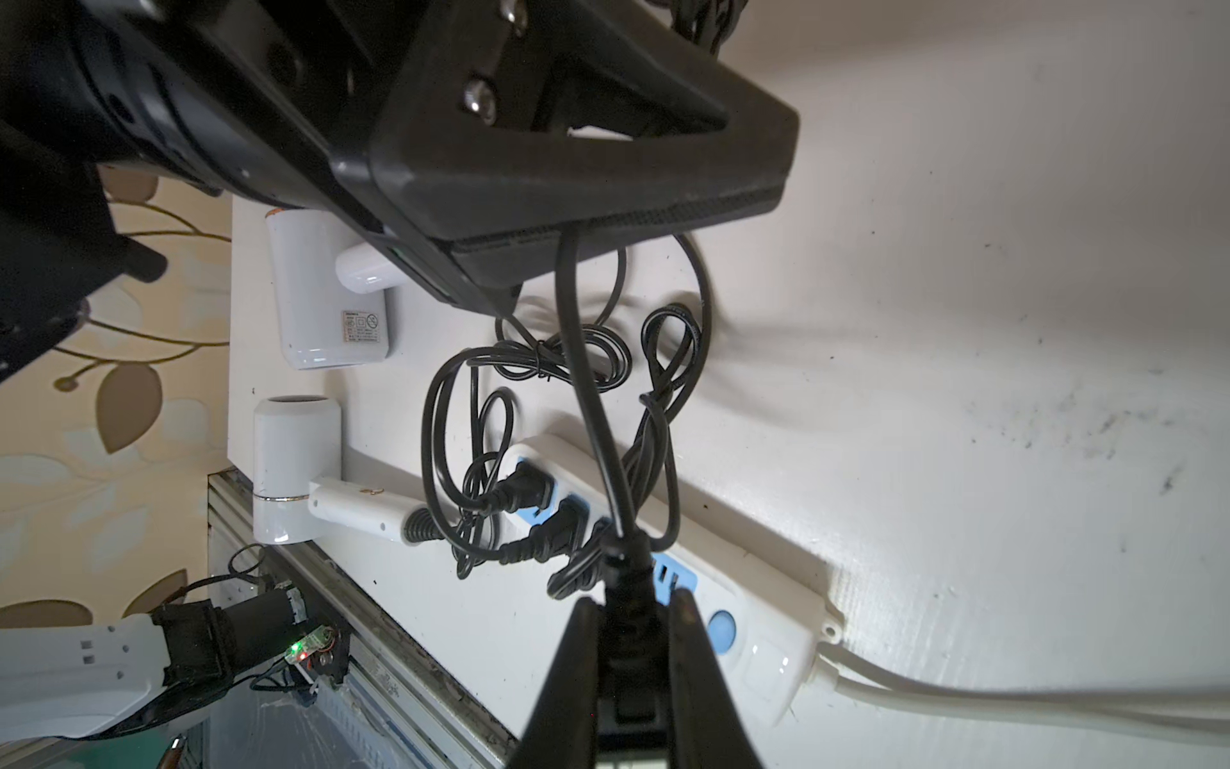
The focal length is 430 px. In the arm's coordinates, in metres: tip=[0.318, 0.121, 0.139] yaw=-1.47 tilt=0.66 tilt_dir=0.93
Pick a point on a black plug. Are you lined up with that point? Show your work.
Black plug: pixel (628, 620)
Where the gripper would land if lowered vertically: (626, 622)
Offset right in the picture ≈ 0.003 m
Offset up in the picture ≈ 0.004 m
Picture right, in the arm's axes = (cos(yaw), sin(yaw)) = (cos(-1.47), sin(-1.47)) = (0.101, -0.995)
Picture up, in the arm's axes = (-sin(yaw), cos(yaw)) = (0.995, 0.101)
Move = offset right × picture right + offset up × picture up = 0.003 × (0.101, -0.995) + 0.004 × (0.995, 0.101) = (0.004, -0.003) m
Goal = tip + move = (0.318, 0.121) + (0.004, -0.003) = (0.322, 0.118) m
Distance to move = √(0.004² + (-0.003)²) = 0.005 m
Lined up (within 0.02 m)? 0.005 < 0.02, so yes
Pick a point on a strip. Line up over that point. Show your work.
Strip: pixel (753, 639)
Where the gripper would land if lowered vertically: (626, 622)
Offset right in the picture ≈ 0.002 m
Offset up in the picture ≈ -0.060 m
Picture right, in the arm's axes = (cos(yaw), sin(yaw)) = (cos(-1.47), sin(-1.47)) = (0.101, -0.995)
Picture up, in the arm's axes = (-sin(yaw), cos(yaw)) = (0.995, 0.101)
Move = offset right × picture right + offset up × picture up = 0.002 × (0.101, -0.995) + (-0.060) × (0.995, 0.101) = (-0.059, -0.008) m
Goal = tip + move = (0.318, 0.121) + (-0.059, -0.008) = (0.259, 0.113) m
Distance to move = √((-0.059)² + (-0.008)²) = 0.060 m
Already lined up (within 0.02 m)? 0.060 ≥ 0.02, so no
